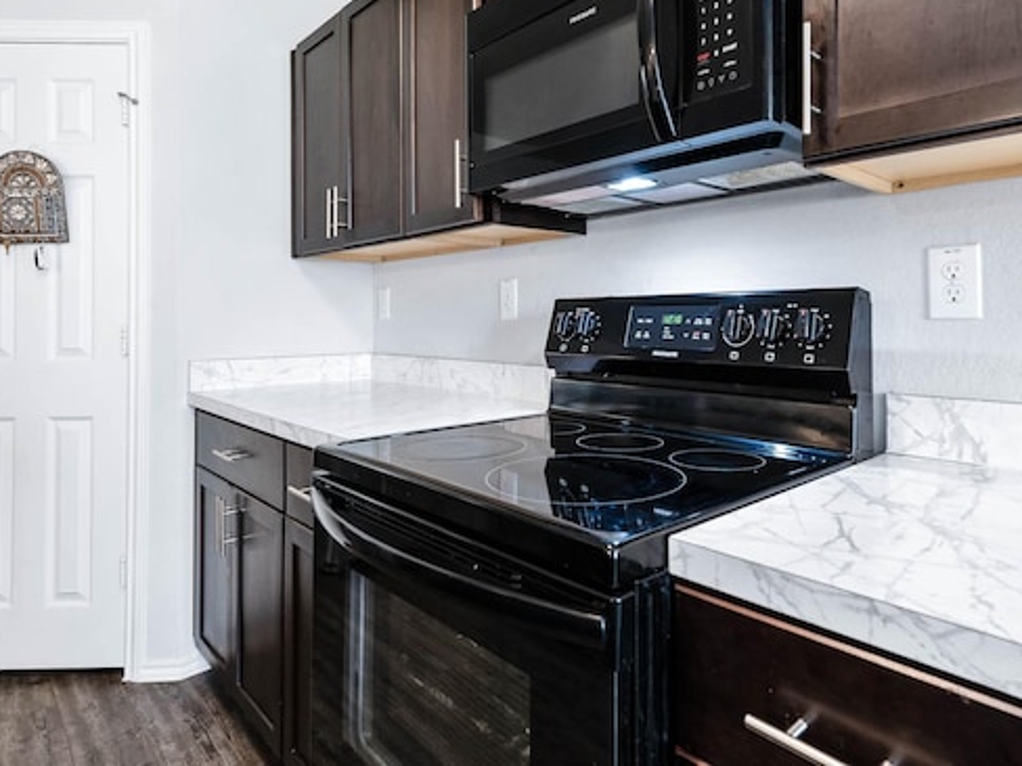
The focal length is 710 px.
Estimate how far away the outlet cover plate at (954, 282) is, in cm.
119.4
